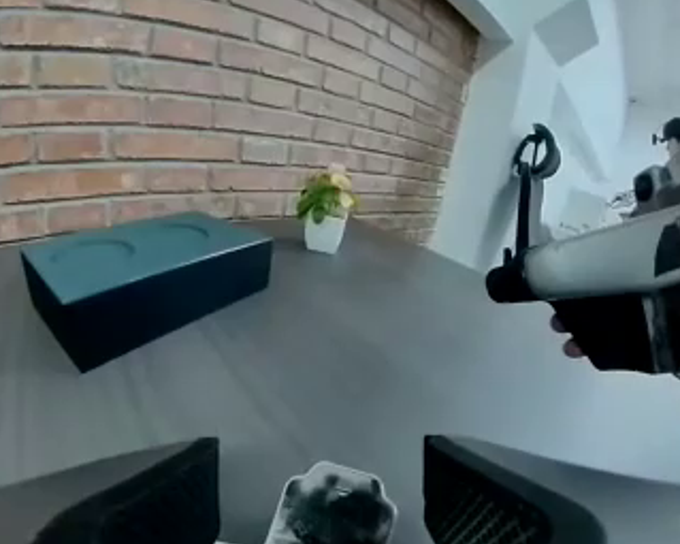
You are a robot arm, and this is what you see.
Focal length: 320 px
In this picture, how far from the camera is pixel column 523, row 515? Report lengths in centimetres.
The depth is 4.7cm.
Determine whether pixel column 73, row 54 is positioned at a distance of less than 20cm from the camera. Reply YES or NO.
NO.
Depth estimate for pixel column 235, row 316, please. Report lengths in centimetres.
32.6cm.
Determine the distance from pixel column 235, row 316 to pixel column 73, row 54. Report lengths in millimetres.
Roughly 458mm.
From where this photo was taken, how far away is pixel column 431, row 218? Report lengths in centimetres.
About 118.5cm from the camera.
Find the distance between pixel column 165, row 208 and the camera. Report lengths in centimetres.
52.8cm.
